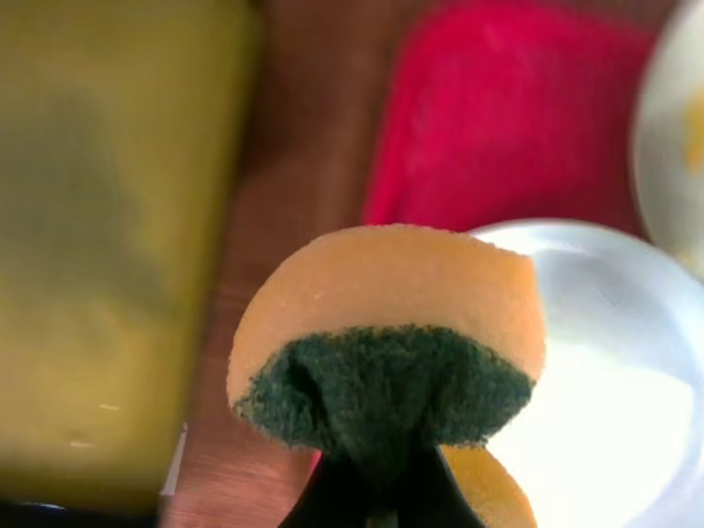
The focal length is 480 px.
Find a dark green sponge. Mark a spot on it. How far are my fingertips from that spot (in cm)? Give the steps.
Where the fingertips would meet: at (383, 433), depth ≈ 9.5 cm
Dark green sponge: at (367, 395), depth ≈ 7.1 cm
Ahead = object depth - fingertip depth = 7.1 - 9.5 = -2.4 cm
Right of the fingertips ≈ -0.2 cm
Down from the fingertips ≈ -1.4 cm
Straight-line distance = √(ahead² + right² + down²) = √((-2.4)² + (-0.2)² + (-1.4)²) = 2.8 cm
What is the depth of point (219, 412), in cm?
23.3
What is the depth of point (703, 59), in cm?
23.2
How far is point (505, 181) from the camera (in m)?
0.240
